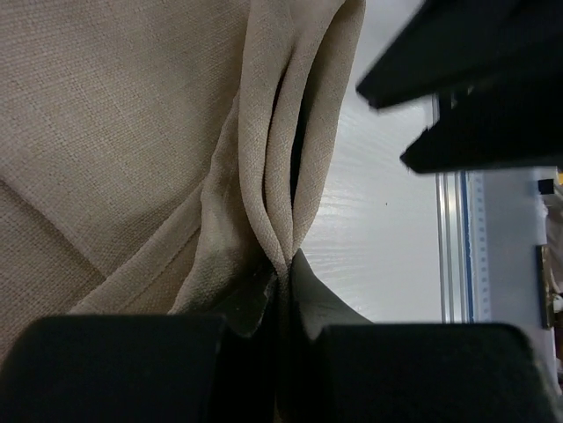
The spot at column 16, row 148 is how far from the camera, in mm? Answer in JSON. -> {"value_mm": 88}
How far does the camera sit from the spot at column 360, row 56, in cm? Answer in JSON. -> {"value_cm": 22.5}
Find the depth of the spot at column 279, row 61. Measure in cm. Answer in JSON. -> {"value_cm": 13.1}
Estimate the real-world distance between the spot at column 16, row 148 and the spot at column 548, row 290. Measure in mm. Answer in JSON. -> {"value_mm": 757}
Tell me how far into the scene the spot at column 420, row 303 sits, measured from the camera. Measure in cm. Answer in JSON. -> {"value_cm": 26.2}
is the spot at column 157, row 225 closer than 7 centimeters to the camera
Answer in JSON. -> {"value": false}
